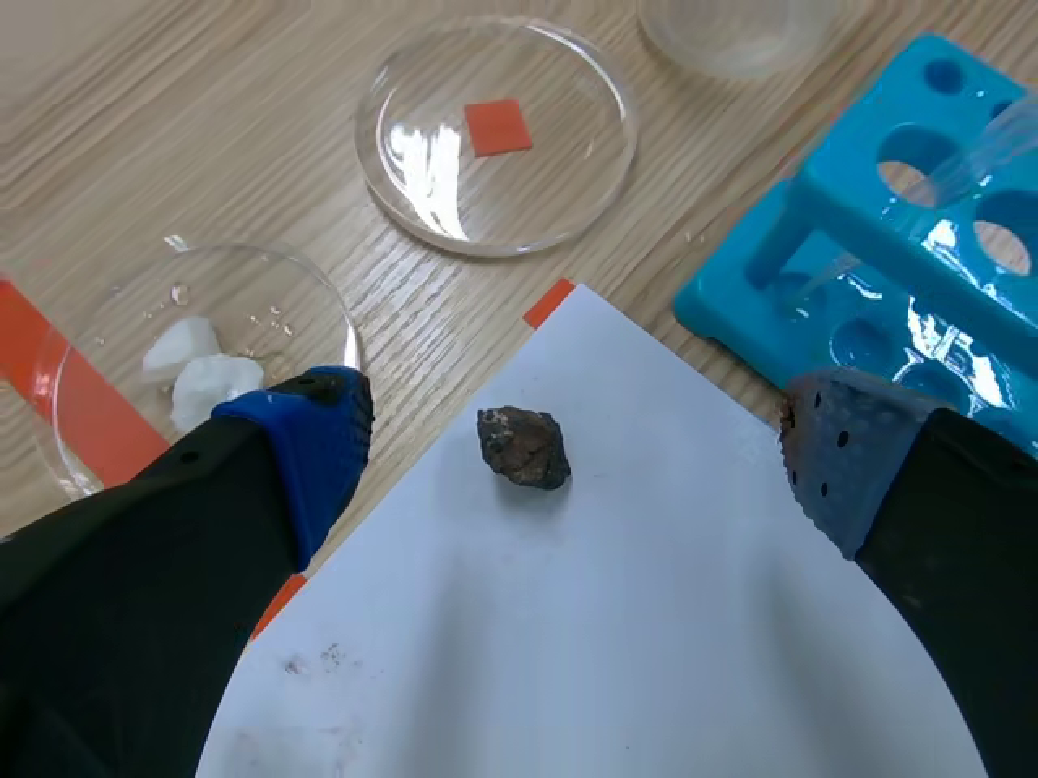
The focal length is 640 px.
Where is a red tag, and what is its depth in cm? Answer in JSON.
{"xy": [495, 132], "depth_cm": 21.3}
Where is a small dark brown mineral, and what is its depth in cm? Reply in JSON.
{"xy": [523, 446], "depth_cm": 16.1}
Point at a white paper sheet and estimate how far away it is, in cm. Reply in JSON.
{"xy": [649, 650], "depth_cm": 16.6}
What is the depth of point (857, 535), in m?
0.098
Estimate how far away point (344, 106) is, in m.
0.217
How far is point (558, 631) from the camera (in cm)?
16.8
